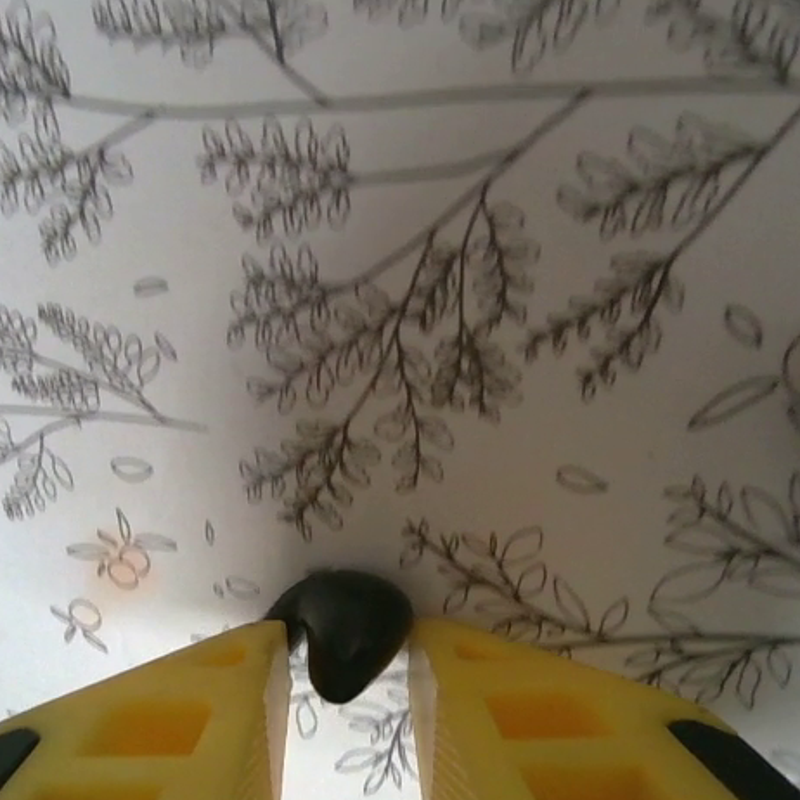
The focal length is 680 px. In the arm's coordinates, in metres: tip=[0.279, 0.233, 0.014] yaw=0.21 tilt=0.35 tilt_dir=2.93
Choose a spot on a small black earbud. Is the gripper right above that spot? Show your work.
Small black earbud: pixel (340, 622)
Where the gripper would land: (349, 650)
Offset right in the image ≈ 0.000 m
Offset up in the image ≈ 0.007 m
Image right, in the arm's axes = (cos(yaw), sin(yaw)) = (cos(0.21), sin(0.21)) = (0.978, 0.208)
Image up, in the arm's axes = (-sin(yaw), cos(yaw)) = (-0.208, 0.978)
Move = offset right * image right + offset up * image up = 0.000 * (0.978, 0.208) + 0.007 * (-0.208, 0.978) = (-0.001, 0.007) m
Target = tip + move = (0.279, 0.233) + (-0.001, 0.007) = (0.278, 0.240) m
Length of the move = sqrt((-0.001)^2 + 0.007^2) = 0.007 m
Lined up (within 0.02 m)? 0.007 < 0.02, so yes
